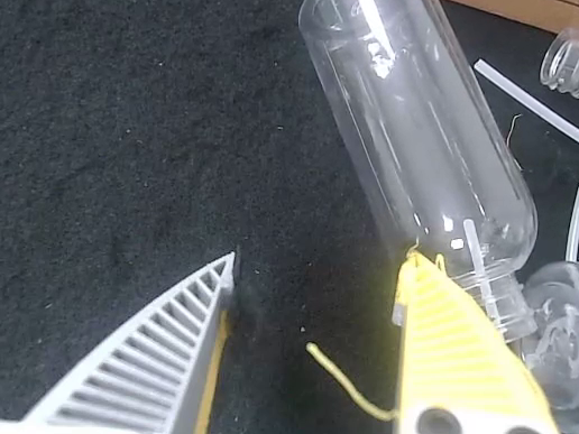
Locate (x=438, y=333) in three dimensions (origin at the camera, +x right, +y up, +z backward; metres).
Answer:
(0.029, -0.023, -0.101)

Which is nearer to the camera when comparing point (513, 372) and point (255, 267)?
point (513, 372)

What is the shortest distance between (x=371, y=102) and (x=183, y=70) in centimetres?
7.3

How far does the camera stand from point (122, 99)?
17.7 cm

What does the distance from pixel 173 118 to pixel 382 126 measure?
0.074m

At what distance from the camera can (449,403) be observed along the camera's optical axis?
0.278 feet

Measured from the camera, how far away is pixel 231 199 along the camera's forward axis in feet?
0.550

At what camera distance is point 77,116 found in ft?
0.573

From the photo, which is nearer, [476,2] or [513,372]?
[513,372]

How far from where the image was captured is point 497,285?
4.93 inches

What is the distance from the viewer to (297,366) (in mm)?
154

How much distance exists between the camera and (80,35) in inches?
7.23

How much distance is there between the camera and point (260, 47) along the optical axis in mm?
184

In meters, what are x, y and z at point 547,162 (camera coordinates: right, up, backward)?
(0.087, 0.019, -0.172)

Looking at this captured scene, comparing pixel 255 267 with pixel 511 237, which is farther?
pixel 255 267

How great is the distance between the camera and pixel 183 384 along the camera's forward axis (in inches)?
3.59

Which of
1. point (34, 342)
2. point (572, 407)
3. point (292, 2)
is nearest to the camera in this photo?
point (572, 407)

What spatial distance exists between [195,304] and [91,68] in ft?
0.365

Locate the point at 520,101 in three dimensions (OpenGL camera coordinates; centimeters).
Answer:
(8.1, 4.0, -17.7)

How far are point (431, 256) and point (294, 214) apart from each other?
0.051m

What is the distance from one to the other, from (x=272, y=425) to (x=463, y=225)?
79mm

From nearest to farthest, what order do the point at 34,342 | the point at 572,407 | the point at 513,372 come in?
the point at 513,372 < the point at 572,407 < the point at 34,342

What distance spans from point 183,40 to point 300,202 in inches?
2.94
